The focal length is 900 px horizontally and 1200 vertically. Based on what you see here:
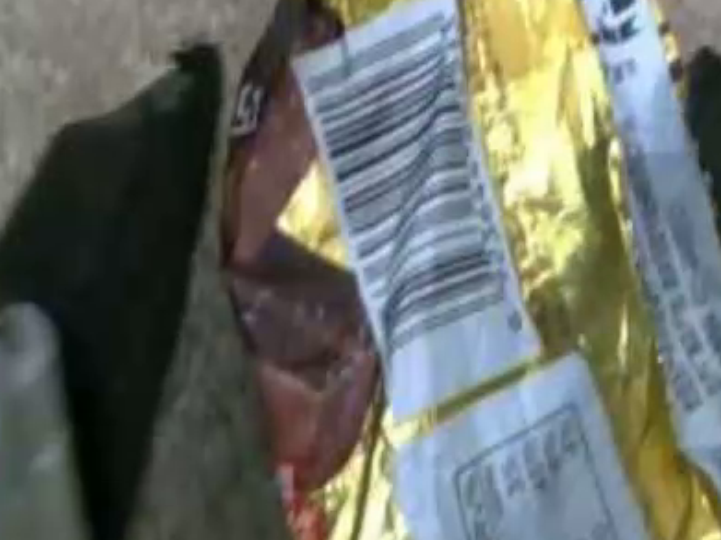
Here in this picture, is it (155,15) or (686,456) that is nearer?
(686,456)

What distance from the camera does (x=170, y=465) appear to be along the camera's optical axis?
0.125m

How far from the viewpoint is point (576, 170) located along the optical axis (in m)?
0.125

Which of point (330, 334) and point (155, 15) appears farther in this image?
point (155, 15)

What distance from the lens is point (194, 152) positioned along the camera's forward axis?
0.385 ft

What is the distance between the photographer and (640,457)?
0.122 m

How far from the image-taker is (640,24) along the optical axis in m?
0.130

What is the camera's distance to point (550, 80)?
12.6 centimetres

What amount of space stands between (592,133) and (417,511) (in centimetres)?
4.6

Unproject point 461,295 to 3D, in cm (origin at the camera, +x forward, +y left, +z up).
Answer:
(11.9, -1.3, -0.2)

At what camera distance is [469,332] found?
0.389 feet

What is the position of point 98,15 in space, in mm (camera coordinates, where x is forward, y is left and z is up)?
(150, 44, 32)

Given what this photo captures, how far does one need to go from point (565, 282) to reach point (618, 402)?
0.014 metres

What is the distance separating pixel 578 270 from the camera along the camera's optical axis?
0.406ft

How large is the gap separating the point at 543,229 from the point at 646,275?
0.053 ft

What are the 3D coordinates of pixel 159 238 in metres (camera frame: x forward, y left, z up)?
(0.101, 0.022, 0.003)

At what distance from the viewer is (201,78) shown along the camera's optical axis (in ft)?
0.396

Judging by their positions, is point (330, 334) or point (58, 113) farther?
point (58, 113)

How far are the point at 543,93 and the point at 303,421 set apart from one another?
0.157 ft

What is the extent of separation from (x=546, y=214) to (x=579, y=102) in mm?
14
